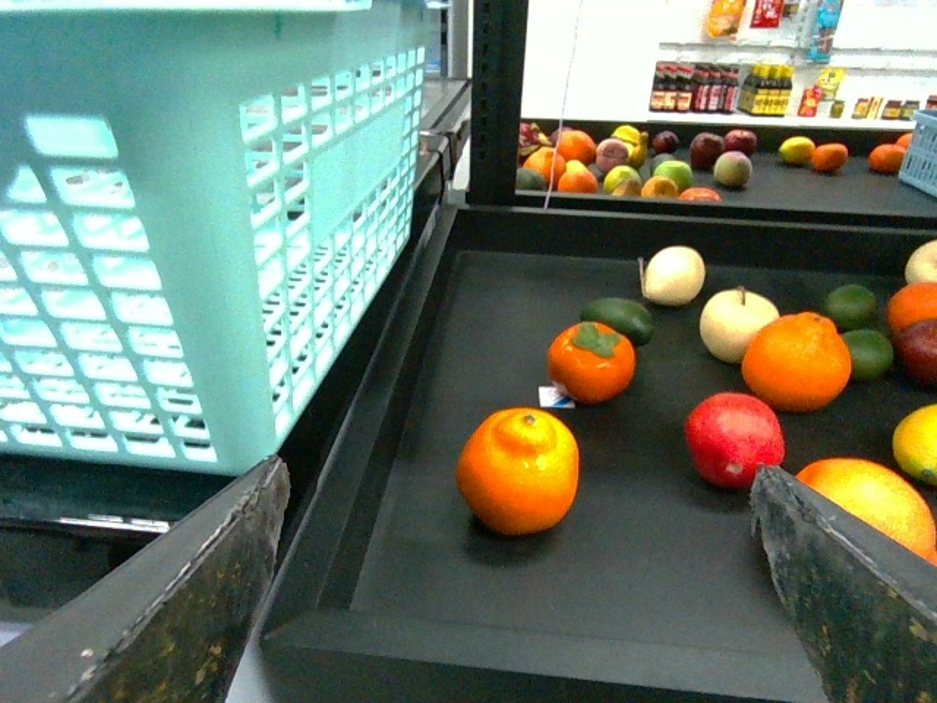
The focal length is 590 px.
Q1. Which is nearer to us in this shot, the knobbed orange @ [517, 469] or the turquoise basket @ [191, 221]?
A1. the turquoise basket

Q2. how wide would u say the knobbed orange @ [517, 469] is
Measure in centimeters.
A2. roughly 9.8 centimeters

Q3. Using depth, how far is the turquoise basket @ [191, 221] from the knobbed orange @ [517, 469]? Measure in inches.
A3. roughly 11.4 inches

